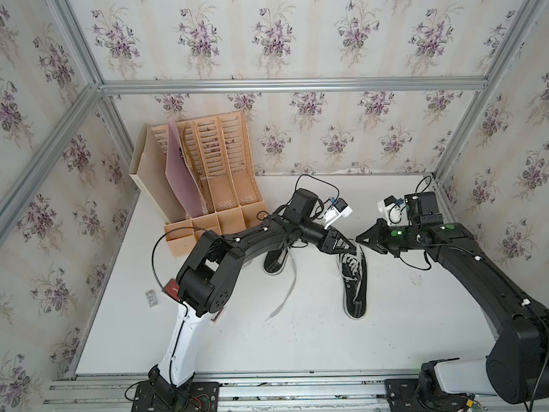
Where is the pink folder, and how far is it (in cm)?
(186, 186), 100.9 cm
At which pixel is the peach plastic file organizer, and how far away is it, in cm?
(217, 147), 111.5 cm
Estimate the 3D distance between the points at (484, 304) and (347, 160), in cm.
80.9
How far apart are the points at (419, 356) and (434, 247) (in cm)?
38.1
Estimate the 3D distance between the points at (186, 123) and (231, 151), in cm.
21.6
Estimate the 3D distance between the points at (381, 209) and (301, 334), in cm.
40.0
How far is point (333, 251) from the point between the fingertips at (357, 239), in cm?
7.6
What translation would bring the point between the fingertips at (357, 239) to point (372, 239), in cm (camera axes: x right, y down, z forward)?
1.2, -1.1, -9.6
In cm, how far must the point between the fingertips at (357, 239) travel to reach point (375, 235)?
10.0
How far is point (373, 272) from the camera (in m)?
0.962
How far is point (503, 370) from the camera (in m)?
0.444
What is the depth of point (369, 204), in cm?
82.4
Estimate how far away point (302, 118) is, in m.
1.091
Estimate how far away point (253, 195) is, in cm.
116.6
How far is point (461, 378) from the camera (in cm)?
57.7
